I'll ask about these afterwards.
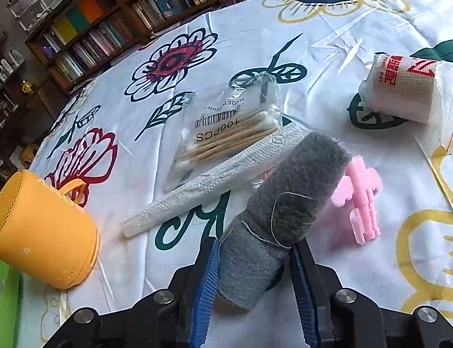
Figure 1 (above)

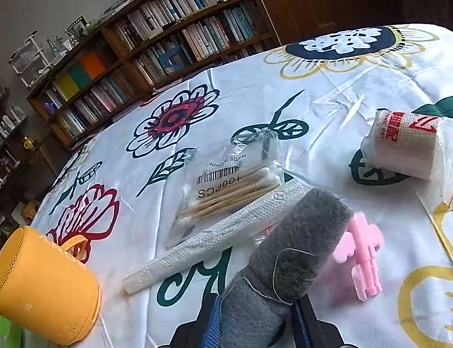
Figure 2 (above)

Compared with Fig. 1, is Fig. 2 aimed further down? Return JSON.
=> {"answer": "no"}
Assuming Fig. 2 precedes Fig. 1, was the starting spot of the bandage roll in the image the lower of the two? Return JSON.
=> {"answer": "yes"}
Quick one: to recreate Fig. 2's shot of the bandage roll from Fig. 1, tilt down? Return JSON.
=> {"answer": "no"}
